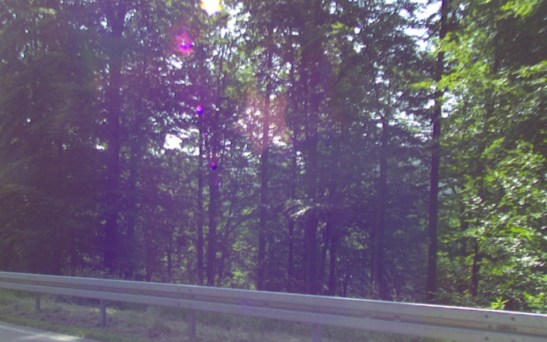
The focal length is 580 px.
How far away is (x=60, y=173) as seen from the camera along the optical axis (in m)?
31.6

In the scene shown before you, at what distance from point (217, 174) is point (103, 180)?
1521 cm

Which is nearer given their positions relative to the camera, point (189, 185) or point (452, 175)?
point (452, 175)

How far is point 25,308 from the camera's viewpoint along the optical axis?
1039cm

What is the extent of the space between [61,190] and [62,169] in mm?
2167

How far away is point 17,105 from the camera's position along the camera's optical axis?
2824 cm

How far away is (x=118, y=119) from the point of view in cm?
2896

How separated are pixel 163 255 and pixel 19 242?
47.2 meters

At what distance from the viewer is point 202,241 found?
48.9 m

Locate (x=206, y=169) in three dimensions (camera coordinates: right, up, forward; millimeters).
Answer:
(-5895, 68, 50185)

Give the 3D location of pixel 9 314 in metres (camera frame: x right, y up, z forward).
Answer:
(-4.84, -2.54, 10.00)

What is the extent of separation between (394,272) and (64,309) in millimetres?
46536

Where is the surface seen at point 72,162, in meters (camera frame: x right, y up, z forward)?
(-10.60, 0.43, 29.68)

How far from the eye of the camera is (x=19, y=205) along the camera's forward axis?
2963 centimetres

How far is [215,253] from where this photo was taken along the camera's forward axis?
4428 centimetres

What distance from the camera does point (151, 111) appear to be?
32.8 metres

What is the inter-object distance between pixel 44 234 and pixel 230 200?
2424cm

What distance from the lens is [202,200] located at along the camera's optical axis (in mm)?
49179

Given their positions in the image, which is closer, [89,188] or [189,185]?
[89,188]

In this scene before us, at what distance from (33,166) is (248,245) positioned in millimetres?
34083
